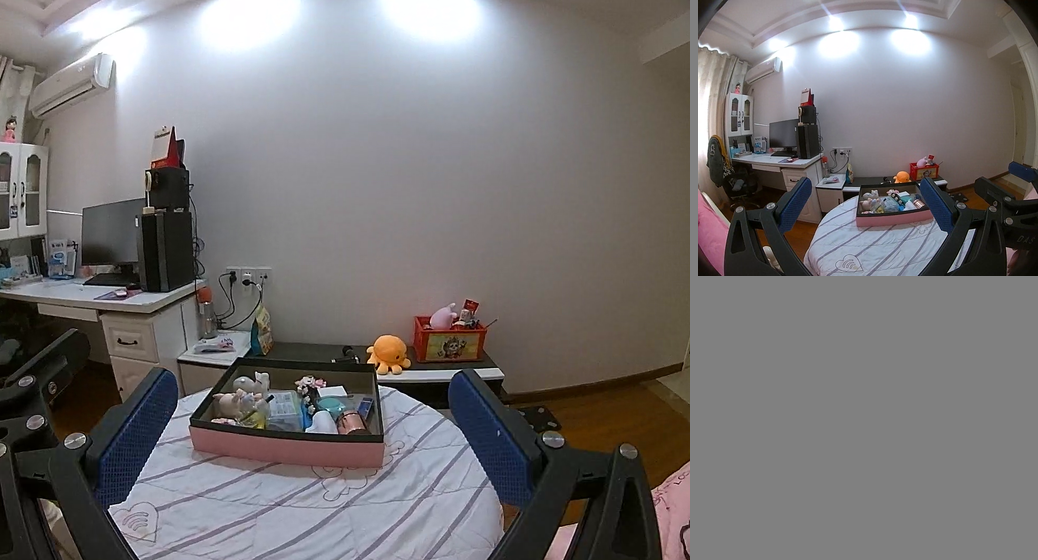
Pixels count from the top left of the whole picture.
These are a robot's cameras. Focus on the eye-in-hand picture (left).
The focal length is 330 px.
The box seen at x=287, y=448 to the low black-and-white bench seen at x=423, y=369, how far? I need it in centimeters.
Approx. 108.2 cm.
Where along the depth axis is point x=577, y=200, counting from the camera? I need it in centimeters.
Approx. 149.2 cm.
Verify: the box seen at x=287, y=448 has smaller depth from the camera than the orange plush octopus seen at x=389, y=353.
Yep.
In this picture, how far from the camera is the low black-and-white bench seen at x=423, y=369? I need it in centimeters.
Approx. 137.6 cm.
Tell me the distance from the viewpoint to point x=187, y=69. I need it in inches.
Approx. 56.7 in.
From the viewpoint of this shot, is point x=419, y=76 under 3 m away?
Yep.
